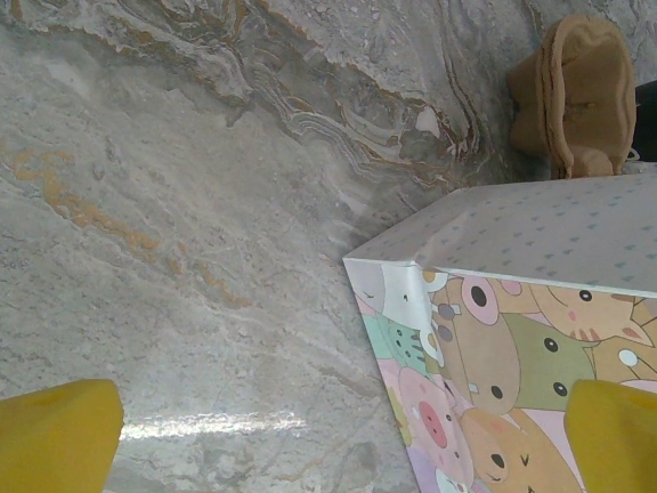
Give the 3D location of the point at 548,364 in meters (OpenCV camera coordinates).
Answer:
(0.080, 0.043, 0.163)

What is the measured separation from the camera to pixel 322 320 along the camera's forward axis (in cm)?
25.2

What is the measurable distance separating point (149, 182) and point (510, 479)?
0.21m

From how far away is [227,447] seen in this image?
225 mm

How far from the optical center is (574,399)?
0.296 ft

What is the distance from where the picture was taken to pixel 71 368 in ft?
0.61

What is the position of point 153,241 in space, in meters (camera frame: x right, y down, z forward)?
(-0.078, -0.002, 0.201)

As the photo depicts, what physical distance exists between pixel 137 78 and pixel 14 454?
0.553ft

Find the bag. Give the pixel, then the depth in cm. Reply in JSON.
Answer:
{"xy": [536, 306], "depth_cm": 15.6}

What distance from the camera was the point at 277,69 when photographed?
229 mm

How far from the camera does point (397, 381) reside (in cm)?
25.9

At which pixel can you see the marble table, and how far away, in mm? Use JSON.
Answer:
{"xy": [194, 191], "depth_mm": 210}

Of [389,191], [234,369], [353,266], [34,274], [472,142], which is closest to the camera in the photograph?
[34,274]

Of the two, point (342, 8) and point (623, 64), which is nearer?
point (342, 8)

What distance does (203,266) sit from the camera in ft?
0.70

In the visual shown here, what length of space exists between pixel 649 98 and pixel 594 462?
15.22 inches

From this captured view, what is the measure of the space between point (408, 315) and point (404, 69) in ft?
0.51

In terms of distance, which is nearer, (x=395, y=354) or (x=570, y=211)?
(x=570, y=211)

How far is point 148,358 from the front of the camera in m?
0.20
